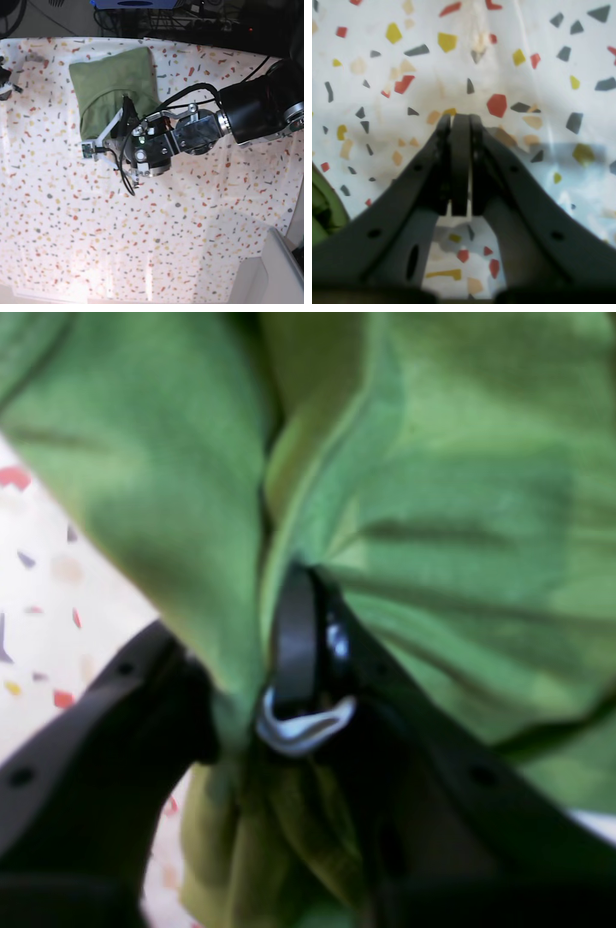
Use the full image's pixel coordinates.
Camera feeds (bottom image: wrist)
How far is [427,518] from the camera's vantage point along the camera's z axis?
0.457ft

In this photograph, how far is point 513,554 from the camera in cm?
14.5

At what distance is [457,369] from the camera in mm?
130

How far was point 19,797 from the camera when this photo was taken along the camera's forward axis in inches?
2.21

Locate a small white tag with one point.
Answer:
(301,726)

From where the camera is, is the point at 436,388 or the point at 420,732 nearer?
the point at 420,732

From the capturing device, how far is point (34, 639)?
0.177 metres

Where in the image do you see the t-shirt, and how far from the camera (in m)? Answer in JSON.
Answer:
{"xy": [473, 525], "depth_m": 0.142}

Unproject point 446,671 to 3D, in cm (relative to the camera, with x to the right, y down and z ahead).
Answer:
(4.2, 1.6, 15.0)

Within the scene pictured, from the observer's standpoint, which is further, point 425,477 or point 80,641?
point 80,641

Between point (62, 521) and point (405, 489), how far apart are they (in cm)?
11.9

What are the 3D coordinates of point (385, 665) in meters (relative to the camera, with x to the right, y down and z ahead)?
(0.015, 0.009, 0.093)

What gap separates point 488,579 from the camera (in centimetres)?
14.5

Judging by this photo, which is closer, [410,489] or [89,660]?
[410,489]

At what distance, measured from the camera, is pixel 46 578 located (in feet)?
0.551

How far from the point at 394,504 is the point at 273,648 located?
63 mm

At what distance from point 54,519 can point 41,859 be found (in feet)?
0.462

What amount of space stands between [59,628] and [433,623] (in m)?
0.139

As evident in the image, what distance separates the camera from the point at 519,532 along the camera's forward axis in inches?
5.67
